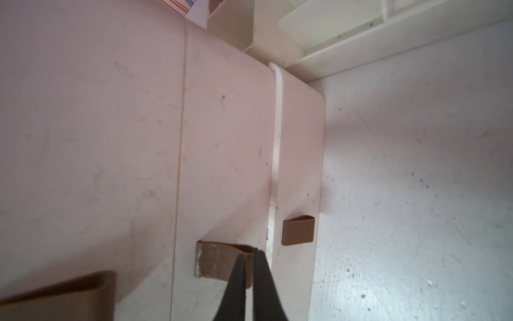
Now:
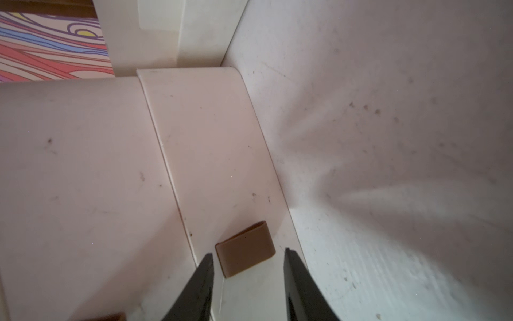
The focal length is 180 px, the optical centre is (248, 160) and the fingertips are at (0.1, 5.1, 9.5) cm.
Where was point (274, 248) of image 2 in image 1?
[313, 237]
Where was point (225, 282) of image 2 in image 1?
[281, 248]
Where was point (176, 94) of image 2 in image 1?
[294, 99]
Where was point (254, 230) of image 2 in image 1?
[308, 220]
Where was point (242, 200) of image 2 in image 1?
[302, 196]
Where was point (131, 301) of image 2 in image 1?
[233, 239]
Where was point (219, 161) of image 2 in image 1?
[300, 162]
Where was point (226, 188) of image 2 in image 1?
[298, 184]
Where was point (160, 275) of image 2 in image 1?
[250, 228]
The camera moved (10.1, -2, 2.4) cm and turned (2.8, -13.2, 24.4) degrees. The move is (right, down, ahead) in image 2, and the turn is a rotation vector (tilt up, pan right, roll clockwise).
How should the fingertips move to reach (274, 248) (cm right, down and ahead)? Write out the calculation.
Same point in image 1: (313, 237)
Lens distortion: small
Corrected for the turn = (313, 237) rotated by (-2.8, 13.2, -24.4) degrees = (400, 210)
Shift in x = 400 − 274 = 126 px
Pixels from centre = 400 − 248 = 152 px
Depth = (focal length × move right − pixels from centre × move ahead) ÷ shift = (180 × 10.1 − 152 × 2.4) ÷ 126 = (1818 − 364.8) ÷ 126 = 1453.2 ÷ 126 = 11.5 cm
Right of the camera ≈ 1.7 cm
Down from the camera ≈ 5.3 cm
From the fingertips = (right, down, depth) − fingertips = (1.7, 5.3, 11.5) − (0.1, 5.1, 9.5) = (1.6, 0.2, 2.0) cm
Would the fingertips close on that exact spot? no
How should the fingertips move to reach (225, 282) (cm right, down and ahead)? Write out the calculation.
Same point in image 1: (281, 248)
Lens distortion: small
Corrected for the turn = (281, 248) rotated by (-2.8, 13.2, -24.4) degrees = (368, 235)
Shift in x = 368 − 225 = 143 px
Pixels from centre = 368 − 248 = 120 px
Depth = (focal length × move right − pixels from centre × move ahead) ÷ shift = (180 × 10.1 − 120 × 2.4) ÷ 143 = (1818 − 288) ÷ 143 = 1530 ÷ 143 = 10.7 cm
Right of the camera ≈ -1.4 cm
Down from the camera ≈ 6.8 cm
From the fingertips = (right, down, depth) − fingertips = (-1.4, 6.8, 10.7) − (0.1, 5.1, 9.5) = (-1.5, 1.7, 1.2) cm
Would the fingertips close on that exact spot? no
